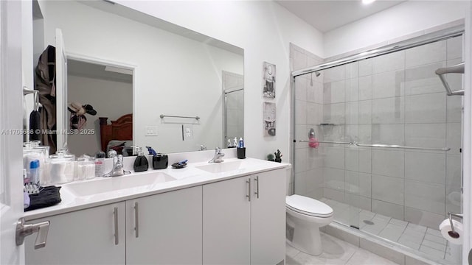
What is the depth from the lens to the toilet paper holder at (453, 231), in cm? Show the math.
Edge pixels: (455, 213), (455, 237)
Physical span across the line of sight ≈ 14.0 cm
Apparent span = 237 − 213 = 24 px
Focal length ≈ 190 px
Depth = focal length × physical span / apparent span = 190 × 14.0 / 24 = 110.8 cm
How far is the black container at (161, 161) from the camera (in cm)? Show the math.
Edge pixels: (152, 161), (168, 161)
Physical span across the line of sight ≈ 11.8 cm
Apparent span = 168 − 152 = 16 px
Depth = focal length × physical span / apparent span = 190 × 11.8 / 16 = 140.1 cm
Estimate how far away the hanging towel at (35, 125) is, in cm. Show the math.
Edge pixels: (34, 109), (34, 140)
Physical span across the line of sight ≈ 15.6 cm
Apparent span = 140 − 109 = 31 px
Depth = focal length × physical span / apparent span = 190 × 15.6 / 31 = 95.6 cm
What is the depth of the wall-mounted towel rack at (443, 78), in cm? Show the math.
Edge pixels: (461, 62), (461, 95)
Physical span across the line of sight ≈ 17.4 cm
Apparent span = 95 − 62 = 33 px
Depth = focal length × physical span / apparent span = 190 × 17.4 / 33 = 100.2 cm
